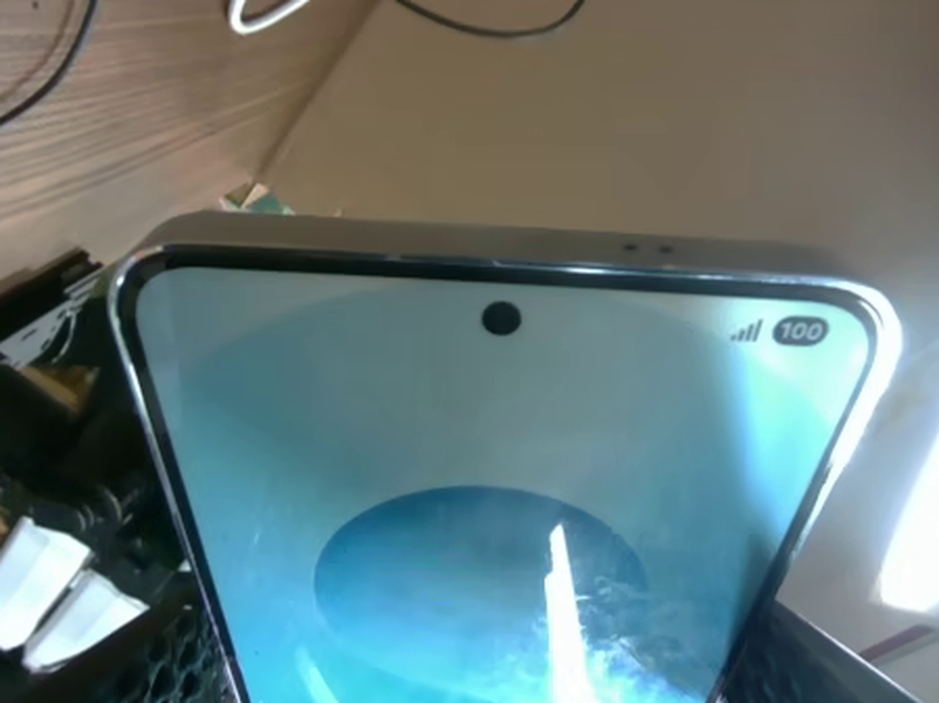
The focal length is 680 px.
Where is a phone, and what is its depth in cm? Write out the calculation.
Position in the image: (503, 455)
Edges: (165, 483), (829, 483)
Apparent span = 829 - 165 = 664 px
Real span ≈ 7.0 cm
Depth = focal length * real span / apparent span = 680 * 7.0 / 664 = 7.2 cm
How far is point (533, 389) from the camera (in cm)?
6.5
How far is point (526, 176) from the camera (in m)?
0.824
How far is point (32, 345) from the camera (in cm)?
48.3
